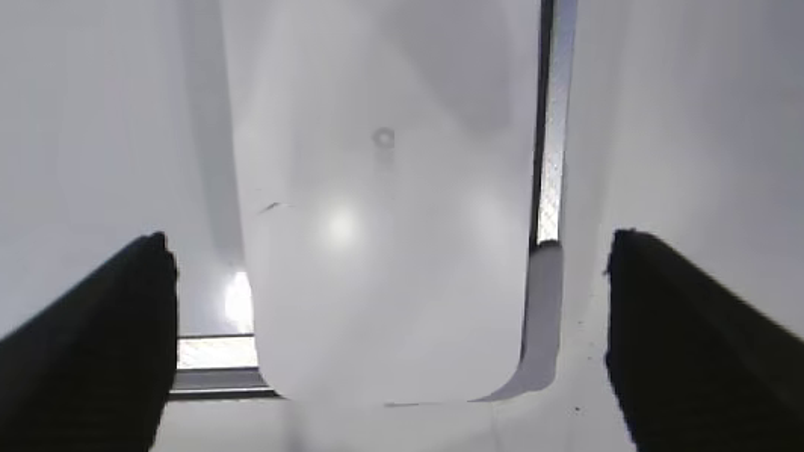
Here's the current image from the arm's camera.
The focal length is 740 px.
Measured at the fingertips, my distance to the eraser at (383, 106) is 42 mm.
